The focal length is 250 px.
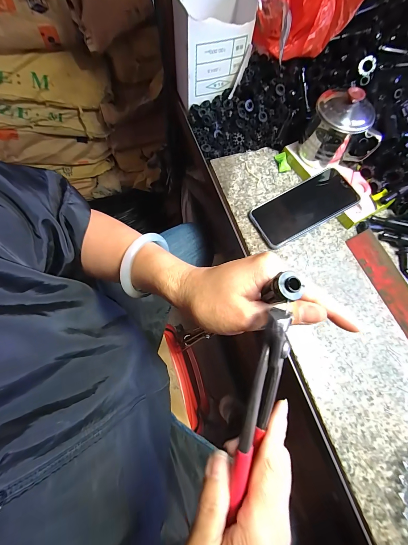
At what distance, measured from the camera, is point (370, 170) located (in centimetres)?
39.5

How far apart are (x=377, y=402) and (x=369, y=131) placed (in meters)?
0.375

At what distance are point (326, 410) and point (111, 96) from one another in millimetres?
1087

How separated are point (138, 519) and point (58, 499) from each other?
0.108 meters

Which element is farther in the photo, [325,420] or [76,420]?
[325,420]

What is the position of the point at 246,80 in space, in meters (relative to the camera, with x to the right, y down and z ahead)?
(0.077, -0.349, 0.447)

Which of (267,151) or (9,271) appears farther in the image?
(267,151)

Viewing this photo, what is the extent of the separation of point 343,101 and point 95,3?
0.738 metres

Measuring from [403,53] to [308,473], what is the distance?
1.216 m

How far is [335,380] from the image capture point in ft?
1.019

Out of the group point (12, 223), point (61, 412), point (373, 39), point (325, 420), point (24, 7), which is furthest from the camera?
point (24, 7)

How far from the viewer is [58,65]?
0.780 metres

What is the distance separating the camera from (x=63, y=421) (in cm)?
18.3

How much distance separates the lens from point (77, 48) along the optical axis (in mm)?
744

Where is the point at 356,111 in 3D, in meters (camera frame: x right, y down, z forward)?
(0.217, -0.229, 0.351)

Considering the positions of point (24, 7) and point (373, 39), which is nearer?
point (373, 39)

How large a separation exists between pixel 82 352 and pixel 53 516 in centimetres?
11.0

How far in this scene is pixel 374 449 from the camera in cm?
28.4

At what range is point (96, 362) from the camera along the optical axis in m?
0.236

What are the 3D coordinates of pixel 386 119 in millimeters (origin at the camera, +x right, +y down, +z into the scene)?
(277, -231, 373)

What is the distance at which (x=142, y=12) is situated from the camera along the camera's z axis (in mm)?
697

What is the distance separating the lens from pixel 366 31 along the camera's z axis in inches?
16.48

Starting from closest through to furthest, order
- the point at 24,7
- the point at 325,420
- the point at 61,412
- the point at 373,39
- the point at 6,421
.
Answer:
the point at 6,421 < the point at 61,412 < the point at 325,420 < the point at 373,39 < the point at 24,7
